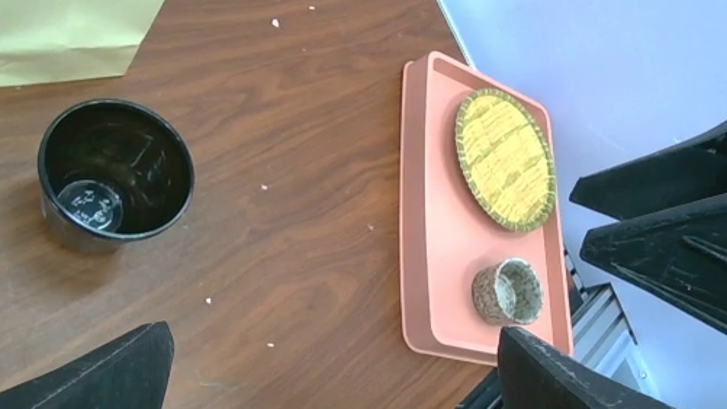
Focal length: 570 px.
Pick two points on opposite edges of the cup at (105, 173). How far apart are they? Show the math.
Actual size ≈ 9.1 cm
Endpoints: (42, 194), (187, 146)
Size in pixels = √((187 − 42)² + (194 − 146)²) = 153 px
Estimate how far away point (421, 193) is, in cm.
58.8
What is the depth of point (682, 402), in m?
0.801
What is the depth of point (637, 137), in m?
0.700
